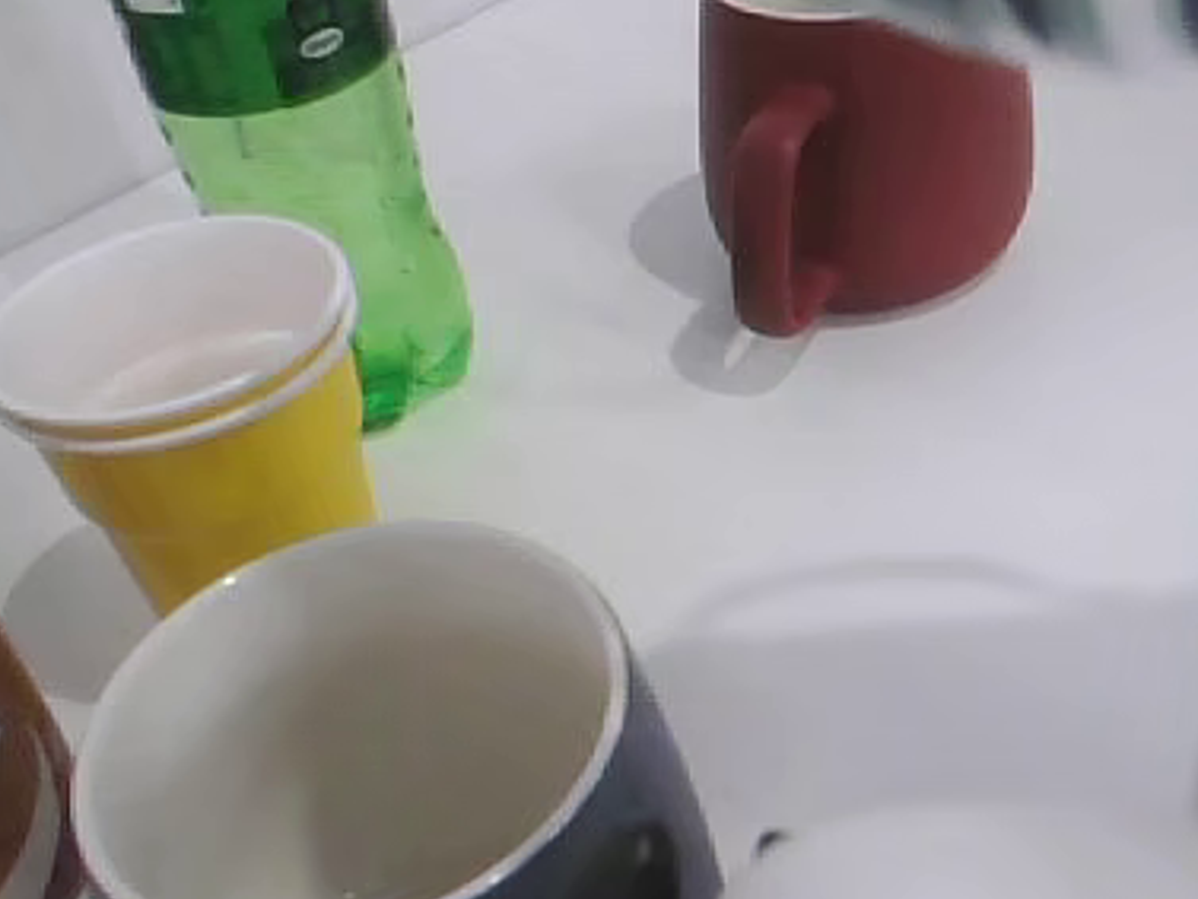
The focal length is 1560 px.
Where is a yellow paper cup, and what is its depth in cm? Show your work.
Position in the image: (201, 401)
Edges: (49, 466), (353, 329)
Size in the image = √((353 − 49)² + (466 − 329)²) = 333 px
Actual size ≈ 6.2 cm
Distance from the camera = focal length × actual size ÷ size in the image = 1560 × 6.2 ÷ 333 = 29.0 cm
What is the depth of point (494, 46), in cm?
60.0
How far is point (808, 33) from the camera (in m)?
0.378
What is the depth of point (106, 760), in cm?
21.5
